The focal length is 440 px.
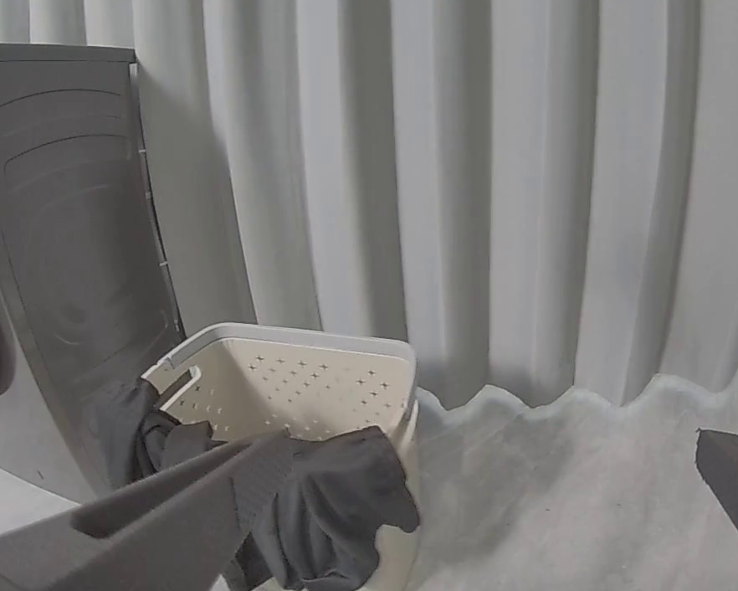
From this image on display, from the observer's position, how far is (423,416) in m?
1.010

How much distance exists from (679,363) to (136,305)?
4.014ft

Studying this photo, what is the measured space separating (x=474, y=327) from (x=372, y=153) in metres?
0.421

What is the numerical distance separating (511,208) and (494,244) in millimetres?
92

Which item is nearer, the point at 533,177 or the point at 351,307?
the point at 533,177

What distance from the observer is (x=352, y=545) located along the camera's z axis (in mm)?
460

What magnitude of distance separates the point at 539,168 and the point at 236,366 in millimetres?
638

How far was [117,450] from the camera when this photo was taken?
1.683 feet

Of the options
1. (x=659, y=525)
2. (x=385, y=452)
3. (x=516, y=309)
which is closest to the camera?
(x=385, y=452)

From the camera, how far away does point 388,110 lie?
0.781 metres

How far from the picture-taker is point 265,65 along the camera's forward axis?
0.792 metres

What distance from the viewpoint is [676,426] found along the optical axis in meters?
0.798

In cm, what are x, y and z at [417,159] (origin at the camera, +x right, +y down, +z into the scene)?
(8.5, -25.2, 78.2)

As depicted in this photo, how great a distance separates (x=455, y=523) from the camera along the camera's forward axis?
0.734 metres

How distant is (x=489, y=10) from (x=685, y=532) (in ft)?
3.310

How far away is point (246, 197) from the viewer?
88.0cm

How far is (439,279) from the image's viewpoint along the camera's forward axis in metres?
0.843

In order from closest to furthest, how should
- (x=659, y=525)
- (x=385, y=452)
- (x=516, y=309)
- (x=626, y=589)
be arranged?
(x=385, y=452) < (x=626, y=589) < (x=659, y=525) < (x=516, y=309)

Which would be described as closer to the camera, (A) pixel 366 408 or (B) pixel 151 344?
(A) pixel 366 408

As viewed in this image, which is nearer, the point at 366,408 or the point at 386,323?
the point at 366,408

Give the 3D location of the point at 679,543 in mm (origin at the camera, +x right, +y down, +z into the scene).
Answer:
(483, 448, 573)

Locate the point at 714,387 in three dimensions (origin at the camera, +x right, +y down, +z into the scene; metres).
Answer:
(0.790, 0.254, 0.819)

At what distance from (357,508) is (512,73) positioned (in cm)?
71.8
